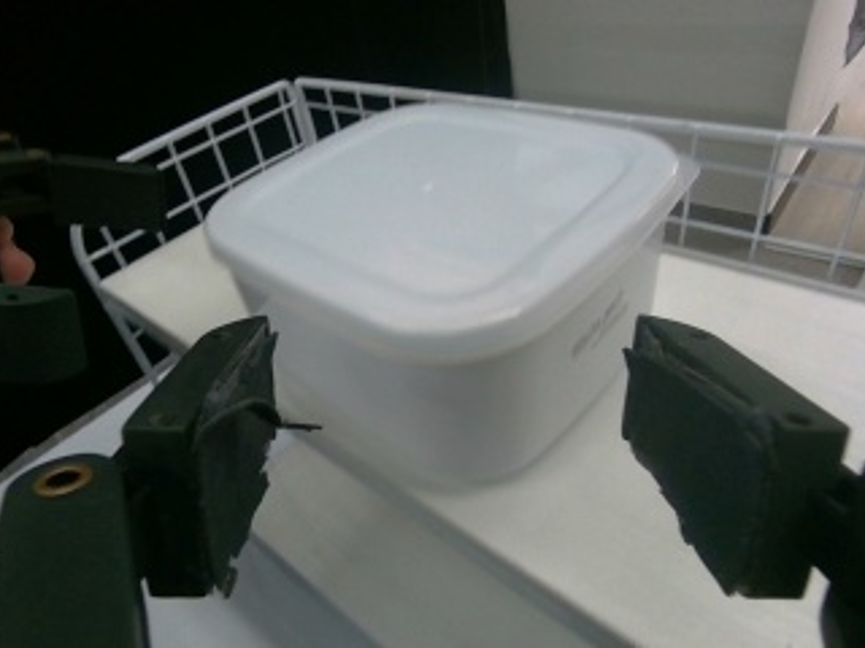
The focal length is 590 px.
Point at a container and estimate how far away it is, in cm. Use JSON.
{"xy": [452, 271], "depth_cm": 14.4}
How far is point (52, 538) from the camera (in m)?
0.057
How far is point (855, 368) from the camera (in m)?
0.177
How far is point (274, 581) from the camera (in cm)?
37.5
